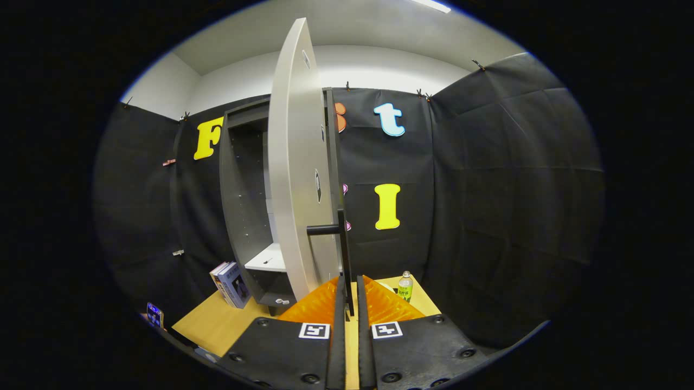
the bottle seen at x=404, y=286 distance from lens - 24.0 inches.
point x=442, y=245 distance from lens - 39.9 inches.
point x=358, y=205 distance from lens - 39.7 inches.
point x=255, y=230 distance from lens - 24.8 inches.
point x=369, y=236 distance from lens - 40.6 inches.
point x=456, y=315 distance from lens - 31.3 inches.
